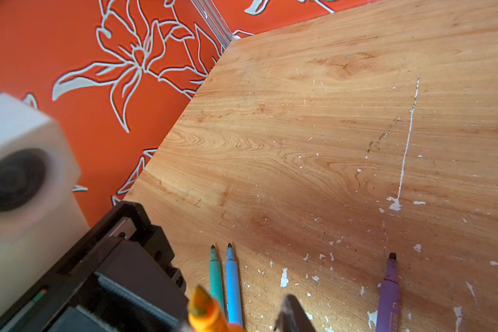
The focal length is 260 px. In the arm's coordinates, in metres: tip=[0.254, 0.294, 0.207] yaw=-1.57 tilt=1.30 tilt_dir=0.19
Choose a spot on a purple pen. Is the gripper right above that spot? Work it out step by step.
Purple pen: at (388, 310)
Spot straight below the gripper: (240, 308)
Gap right in the picture ≈ 0.025 m
Gap up in the picture ≈ 0.035 m
Picture right, in the arm's axes = (cos(yaw), sin(yaw)) = (cos(-1.57), sin(-1.57)) = (0.001, -1.000)
Picture up, in the arm's axes = (-sin(yaw), cos(yaw)) = (1.000, 0.001)
Move = gap right * picture right + gap up * picture up = 0.025 * (0.001, -1.000) + 0.035 * (1.000, 0.001) = (0.035, -0.025) m
New position = tip + move = (0.254, 0.294) + (0.035, -0.025) = (0.289, 0.269) m
Distance to move = sqrt(0.035^2 + (-0.025)^2) = 0.043 m
Lined up (within 0.02 m)? 0.043 >= 0.02, so no
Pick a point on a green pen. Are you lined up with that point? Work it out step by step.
Green pen: at (217, 285)
Spot straight below the gripper: (240, 308)
Gap right in the picture ≈ -0.158 m
Gap up in the picture ≈ 0.093 m
Picture right, in the arm's axes = (cos(yaw), sin(yaw)) = (cos(-1.57), sin(-1.57)) = (0.001, -1.000)
Picture up, in the arm's axes = (-sin(yaw), cos(yaw)) = (1.000, 0.001)
Move = gap right * picture right + gap up * picture up = -0.158 * (0.001, -1.000) + 0.093 * (1.000, 0.001) = (0.093, 0.158) m
New position = tip + move = (0.254, 0.294) + (0.093, 0.158) = (0.347, 0.452) m
Distance to move = sqrt(0.093^2 + 0.158^2) = 0.183 m
Lined up (within 0.02 m)? 0.183 >= 0.02, so no
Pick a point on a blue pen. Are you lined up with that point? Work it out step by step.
Blue pen: at (232, 267)
Spot straight below the gripper: (240, 308)
Gap right in the picture ≈ -0.134 m
Gap up in the picture ≈ 0.108 m
Picture right, in the arm's axes = (cos(yaw), sin(yaw)) = (cos(-1.57), sin(-1.57)) = (0.001, -1.000)
Picture up, in the arm's axes = (-sin(yaw), cos(yaw)) = (1.000, 0.001)
Move = gap right * picture right + gap up * picture up = -0.134 * (0.001, -1.000) + 0.108 * (1.000, 0.001) = (0.108, 0.134) m
New position = tip + move = (0.254, 0.294) + (0.108, 0.134) = (0.362, 0.428) m
Distance to move = sqrt(0.108^2 + 0.134^2) = 0.172 m
Lined up (within 0.02 m)? 0.172 >= 0.02, so no
